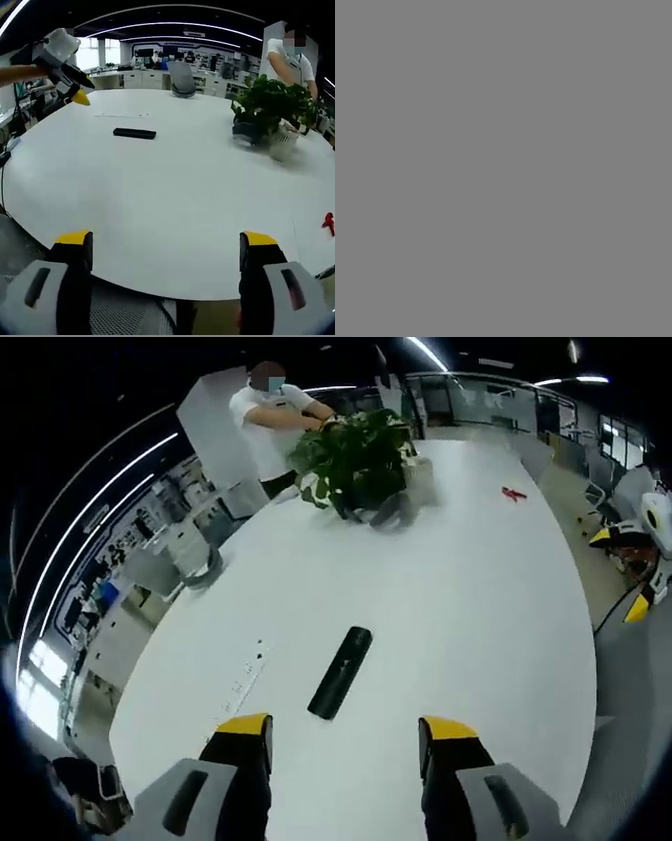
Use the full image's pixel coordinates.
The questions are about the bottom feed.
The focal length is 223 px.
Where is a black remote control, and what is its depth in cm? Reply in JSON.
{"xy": [341, 672], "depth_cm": 31.4}
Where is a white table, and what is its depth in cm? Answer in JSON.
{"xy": [461, 589], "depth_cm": 35.4}
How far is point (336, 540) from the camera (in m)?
0.551
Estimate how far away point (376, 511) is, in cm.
51.8
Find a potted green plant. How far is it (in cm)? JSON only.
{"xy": [357, 458], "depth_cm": 46.0}
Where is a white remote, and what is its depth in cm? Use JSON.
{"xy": [244, 679], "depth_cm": 36.3}
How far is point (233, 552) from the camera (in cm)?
71.9
